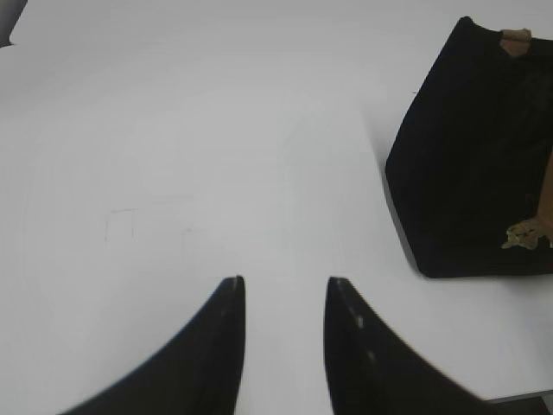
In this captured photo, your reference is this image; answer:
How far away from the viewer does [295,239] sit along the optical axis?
1.205 feet

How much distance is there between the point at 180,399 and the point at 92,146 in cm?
41.2

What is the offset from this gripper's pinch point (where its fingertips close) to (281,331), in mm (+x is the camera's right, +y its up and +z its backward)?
(0, -69, -196)

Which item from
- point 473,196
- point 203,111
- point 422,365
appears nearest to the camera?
point 422,365

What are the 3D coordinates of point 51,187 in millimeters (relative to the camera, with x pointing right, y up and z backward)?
(-209, 8, -393)

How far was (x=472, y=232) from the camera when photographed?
1.078ft

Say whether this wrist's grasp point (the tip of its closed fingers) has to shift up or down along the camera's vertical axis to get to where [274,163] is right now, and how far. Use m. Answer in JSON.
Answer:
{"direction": "up", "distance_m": 0.064}

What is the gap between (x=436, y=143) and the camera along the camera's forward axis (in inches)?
13.20

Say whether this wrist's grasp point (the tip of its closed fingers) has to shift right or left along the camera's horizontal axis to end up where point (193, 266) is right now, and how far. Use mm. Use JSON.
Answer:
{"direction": "left", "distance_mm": 72}

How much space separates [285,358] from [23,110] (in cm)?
38.2

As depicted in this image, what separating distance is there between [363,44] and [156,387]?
57.1cm

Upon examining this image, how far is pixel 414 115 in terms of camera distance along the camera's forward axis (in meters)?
0.373

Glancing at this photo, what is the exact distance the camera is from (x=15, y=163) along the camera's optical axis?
0.410m

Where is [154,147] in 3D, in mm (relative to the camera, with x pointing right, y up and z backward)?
(-126, 49, -431)

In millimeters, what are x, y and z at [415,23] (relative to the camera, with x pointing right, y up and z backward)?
(195, 245, -610)

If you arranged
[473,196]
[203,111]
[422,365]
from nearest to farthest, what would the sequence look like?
[422,365] < [473,196] < [203,111]

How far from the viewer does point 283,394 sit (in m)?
0.288

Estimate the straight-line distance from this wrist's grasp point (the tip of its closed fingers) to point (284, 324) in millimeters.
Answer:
210

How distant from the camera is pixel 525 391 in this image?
11.75 inches

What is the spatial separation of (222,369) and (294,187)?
32.7cm

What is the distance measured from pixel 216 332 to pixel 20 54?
1.897 ft

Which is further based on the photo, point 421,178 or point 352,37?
point 352,37

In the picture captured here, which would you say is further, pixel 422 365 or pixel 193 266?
pixel 193 266

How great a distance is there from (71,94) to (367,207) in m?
0.351

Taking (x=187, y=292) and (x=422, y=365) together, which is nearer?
(x=422, y=365)

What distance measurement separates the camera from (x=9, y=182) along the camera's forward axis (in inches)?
15.54

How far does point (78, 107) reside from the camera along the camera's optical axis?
1.532ft
